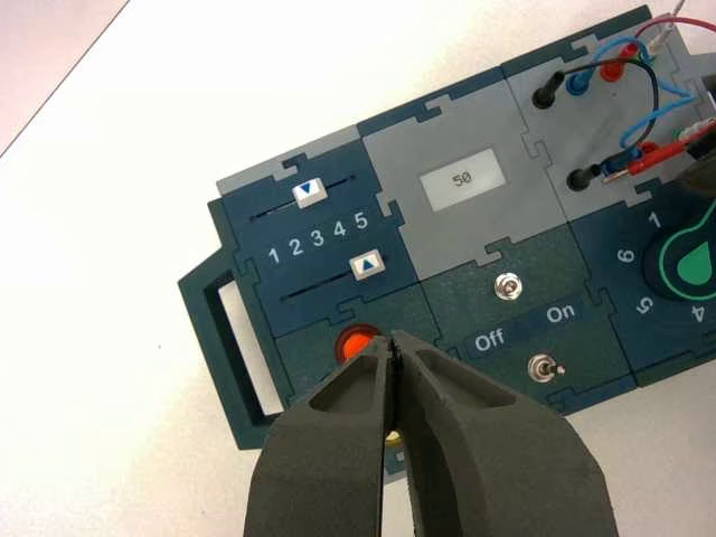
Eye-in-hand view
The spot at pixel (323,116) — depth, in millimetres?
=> Around 406 millimetres
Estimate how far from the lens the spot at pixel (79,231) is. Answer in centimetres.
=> Around 41.5 centimetres
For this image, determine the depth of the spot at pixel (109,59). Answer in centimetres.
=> Around 42.0 centimetres
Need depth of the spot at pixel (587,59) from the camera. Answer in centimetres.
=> Around 31.3 centimetres
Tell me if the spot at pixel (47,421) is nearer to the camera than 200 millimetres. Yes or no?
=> No
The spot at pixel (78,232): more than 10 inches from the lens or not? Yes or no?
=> Yes
